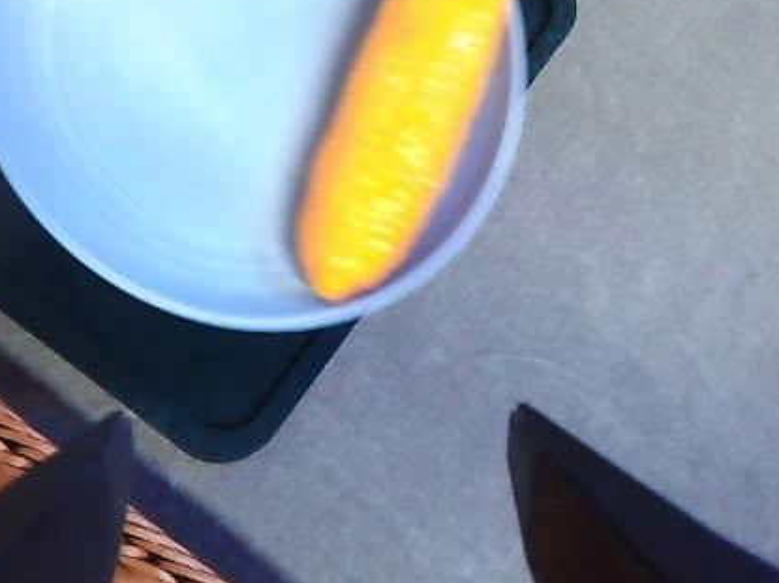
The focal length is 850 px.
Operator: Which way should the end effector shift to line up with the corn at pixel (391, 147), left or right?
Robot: Going by the photo, right.
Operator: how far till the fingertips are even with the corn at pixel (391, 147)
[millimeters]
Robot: 204 mm forward.
